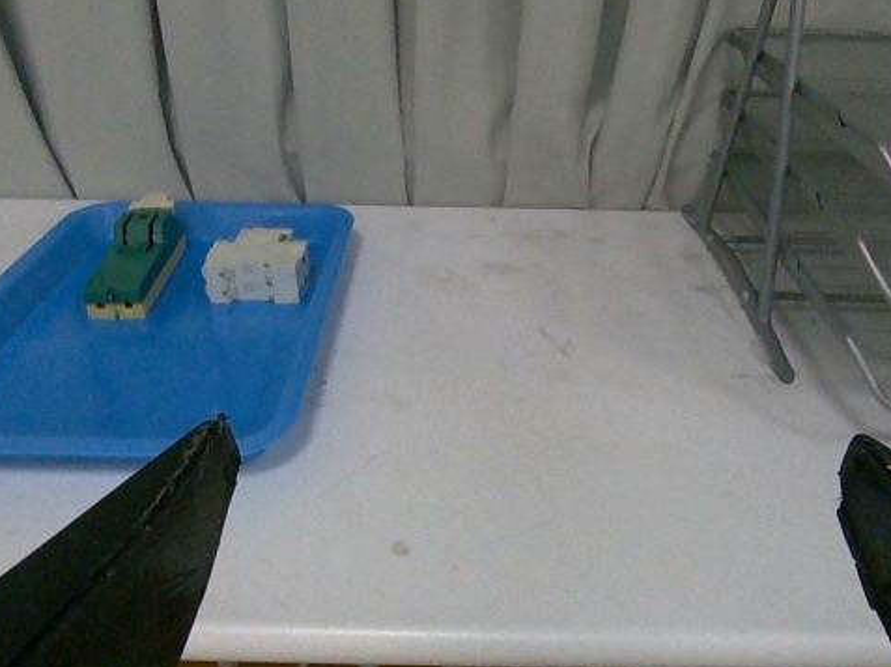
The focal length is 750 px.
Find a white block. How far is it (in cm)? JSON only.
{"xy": [256, 269], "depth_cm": 57.9}
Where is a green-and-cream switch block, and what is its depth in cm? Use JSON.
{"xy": [135, 266], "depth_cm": 58.5}
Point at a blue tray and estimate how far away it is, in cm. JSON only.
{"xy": [32, 374], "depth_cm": 51.5}
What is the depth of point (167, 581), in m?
0.082
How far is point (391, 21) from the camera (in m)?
0.643
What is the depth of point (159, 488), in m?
0.082
